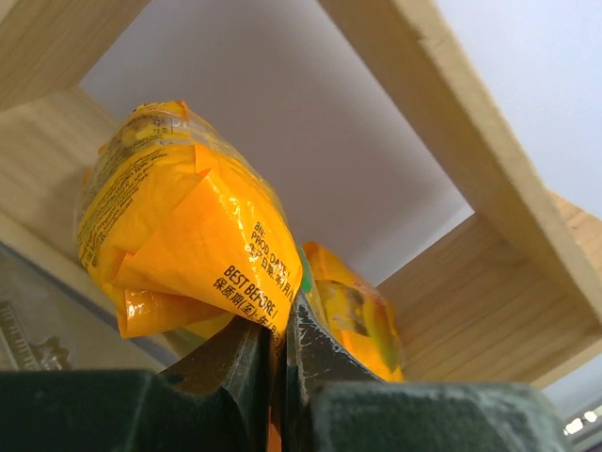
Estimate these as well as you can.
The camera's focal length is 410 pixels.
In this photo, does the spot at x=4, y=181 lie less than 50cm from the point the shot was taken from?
yes

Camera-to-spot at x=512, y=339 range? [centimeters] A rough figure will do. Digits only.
33

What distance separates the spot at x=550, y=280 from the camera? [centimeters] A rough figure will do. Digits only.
33

